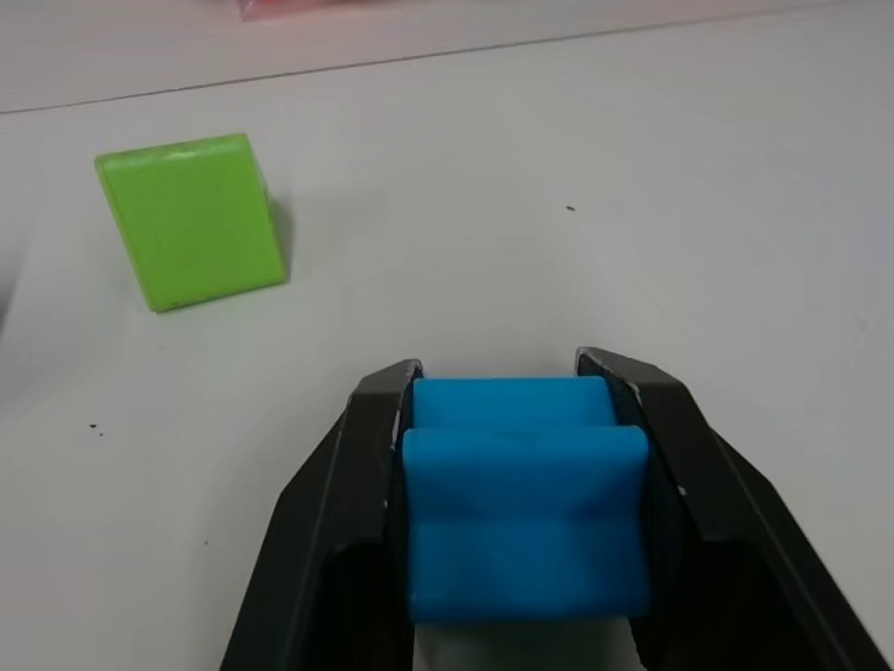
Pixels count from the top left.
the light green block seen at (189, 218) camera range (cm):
12
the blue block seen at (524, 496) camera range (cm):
7
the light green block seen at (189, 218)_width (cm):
3
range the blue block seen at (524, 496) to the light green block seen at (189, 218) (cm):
10
